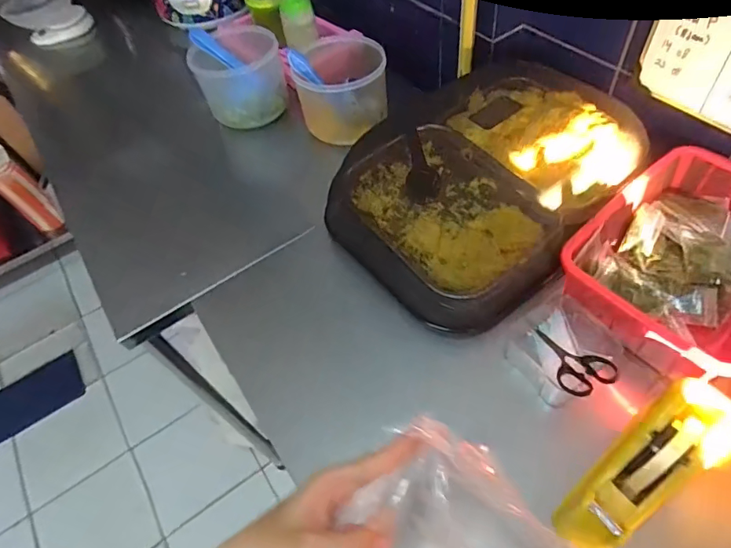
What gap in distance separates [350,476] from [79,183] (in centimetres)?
112.0

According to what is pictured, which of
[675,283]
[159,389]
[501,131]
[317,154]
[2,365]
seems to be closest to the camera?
[675,283]

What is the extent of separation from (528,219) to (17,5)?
53.51 inches

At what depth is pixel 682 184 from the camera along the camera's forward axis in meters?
0.663

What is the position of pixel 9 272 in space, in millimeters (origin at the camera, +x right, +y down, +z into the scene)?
(-1409, -4, 1916)

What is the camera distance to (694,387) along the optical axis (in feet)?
1.459

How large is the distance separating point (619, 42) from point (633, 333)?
0.471 metres

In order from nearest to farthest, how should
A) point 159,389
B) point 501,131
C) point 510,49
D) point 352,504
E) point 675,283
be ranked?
point 352,504 → point 675,283 → point 501,131 → point 510,49 → point 159,389

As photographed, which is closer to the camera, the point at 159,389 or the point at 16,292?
the point at 159,389

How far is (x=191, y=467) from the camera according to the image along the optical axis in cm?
140.6

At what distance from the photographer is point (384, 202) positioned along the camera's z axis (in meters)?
0.741

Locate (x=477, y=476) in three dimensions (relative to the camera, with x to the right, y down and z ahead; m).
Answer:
(0.090, 0.161, 0.366)

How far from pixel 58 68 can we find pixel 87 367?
967mm

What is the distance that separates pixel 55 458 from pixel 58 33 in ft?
4.106

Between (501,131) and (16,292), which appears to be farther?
(16,292)

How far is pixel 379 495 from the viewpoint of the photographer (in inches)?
12.87

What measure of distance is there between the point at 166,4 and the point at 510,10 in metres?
0.848

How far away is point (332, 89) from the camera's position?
32.01 inches

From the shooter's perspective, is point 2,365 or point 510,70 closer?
point 510,70

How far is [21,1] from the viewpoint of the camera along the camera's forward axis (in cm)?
119.5

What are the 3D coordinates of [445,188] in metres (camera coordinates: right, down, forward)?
(0.128, -0.135, 0.729)

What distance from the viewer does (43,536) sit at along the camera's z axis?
139.2 cm

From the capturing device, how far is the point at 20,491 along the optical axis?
1.472 metres
